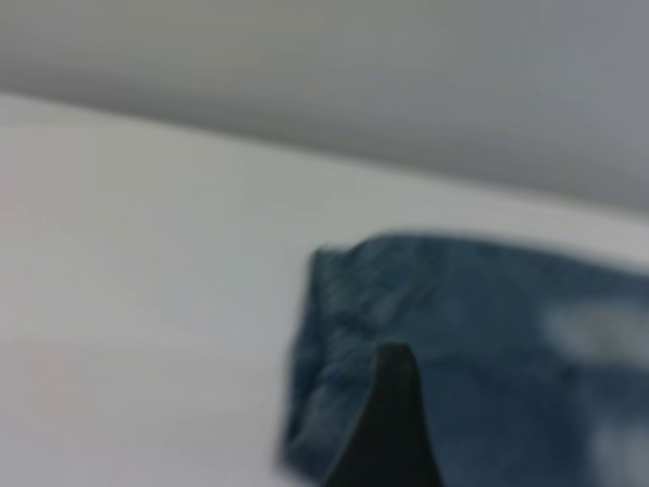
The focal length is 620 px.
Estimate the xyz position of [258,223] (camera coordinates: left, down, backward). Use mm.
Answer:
(65, -24, -547)

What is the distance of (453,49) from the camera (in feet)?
2.00

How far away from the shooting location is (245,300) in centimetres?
48.6

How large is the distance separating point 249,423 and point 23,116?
0.38 metres

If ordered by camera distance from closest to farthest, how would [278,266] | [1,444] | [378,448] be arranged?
[378,448]
[1,444]
[278,266]

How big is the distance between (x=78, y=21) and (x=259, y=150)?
210 mm

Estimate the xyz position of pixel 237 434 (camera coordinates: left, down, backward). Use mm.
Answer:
(62, 122, -411)

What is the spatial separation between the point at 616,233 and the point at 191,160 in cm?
43.7

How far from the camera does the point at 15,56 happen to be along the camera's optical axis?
0.63 meters

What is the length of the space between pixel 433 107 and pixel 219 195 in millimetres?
251

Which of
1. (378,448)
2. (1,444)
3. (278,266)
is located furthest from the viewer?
(278,266)

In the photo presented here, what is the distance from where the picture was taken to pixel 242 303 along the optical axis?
1.589 feet

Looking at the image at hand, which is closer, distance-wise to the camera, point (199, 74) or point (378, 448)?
point (378, 448)

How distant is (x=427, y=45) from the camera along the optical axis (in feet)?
1.99

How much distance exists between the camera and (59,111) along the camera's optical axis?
60.1 cm

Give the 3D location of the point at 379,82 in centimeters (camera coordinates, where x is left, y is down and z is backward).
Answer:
(-4.9, -17.2, -63.8)

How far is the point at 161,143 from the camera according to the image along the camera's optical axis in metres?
0.60

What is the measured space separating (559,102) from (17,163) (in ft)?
1.72

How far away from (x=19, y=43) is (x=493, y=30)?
1.520 feet

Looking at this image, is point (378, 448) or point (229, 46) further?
point (229, 46)

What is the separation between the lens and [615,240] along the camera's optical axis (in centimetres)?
64.3

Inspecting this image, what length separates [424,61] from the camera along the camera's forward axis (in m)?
0.62
